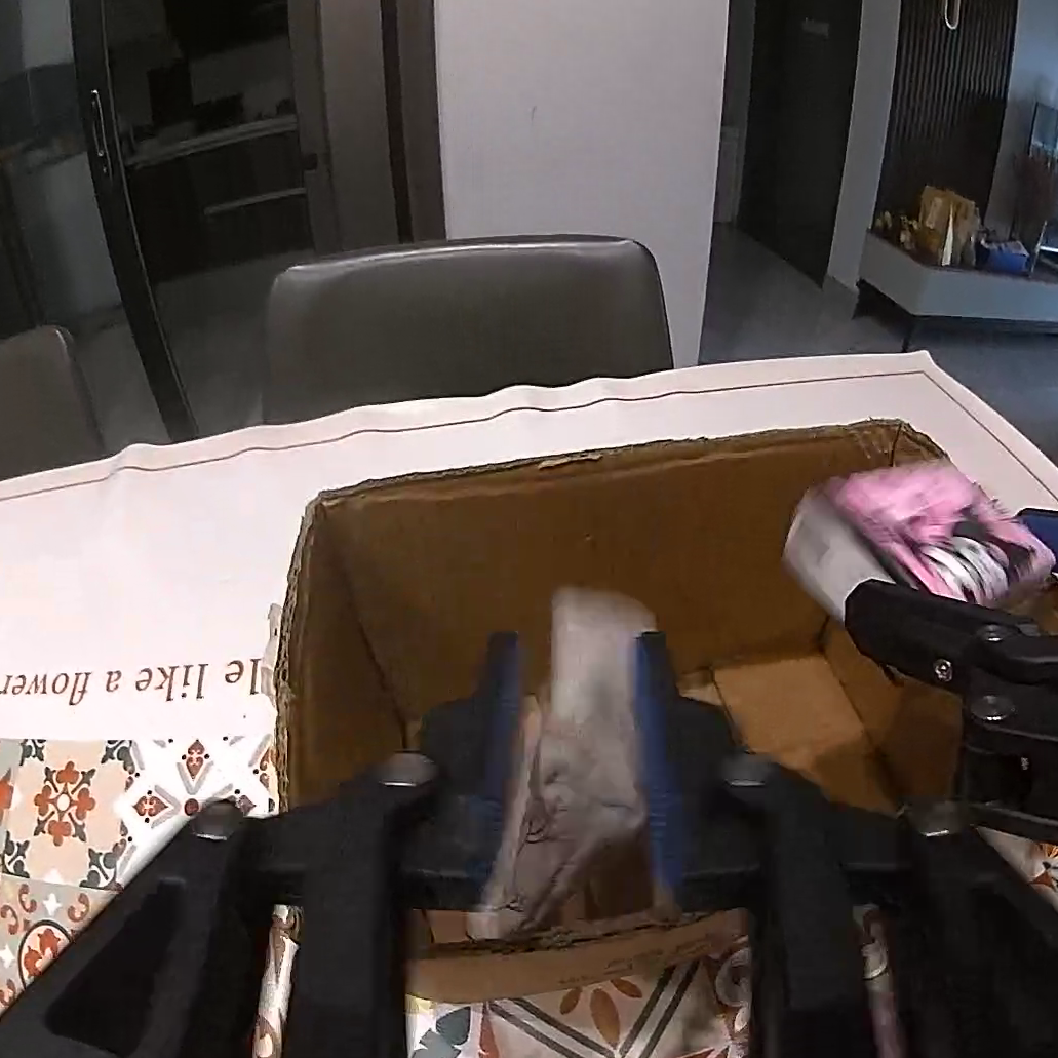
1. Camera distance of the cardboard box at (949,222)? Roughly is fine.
1858 mm.
